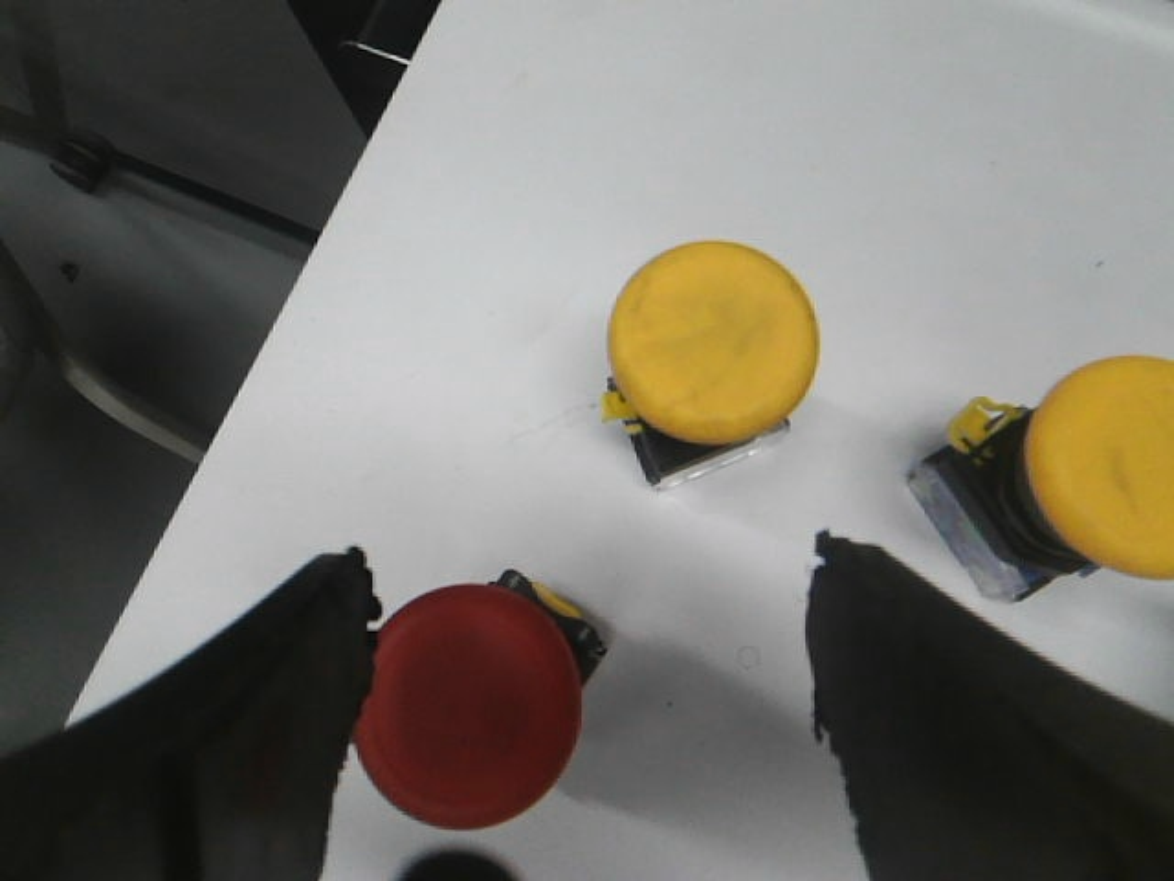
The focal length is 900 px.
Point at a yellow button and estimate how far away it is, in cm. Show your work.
Position in the image: (710, 334)
Edges: (609, 343), (817, 343)
Size in the image = 817 − 609 = 208 px
Physical size ≈ 4.0 cm
Depth = focal length × physical size ÷ size in the image = 900 × 4.0 ÷ 208 = 17.3 cm
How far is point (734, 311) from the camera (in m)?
0.172
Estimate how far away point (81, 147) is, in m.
1.299
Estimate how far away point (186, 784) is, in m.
0.070
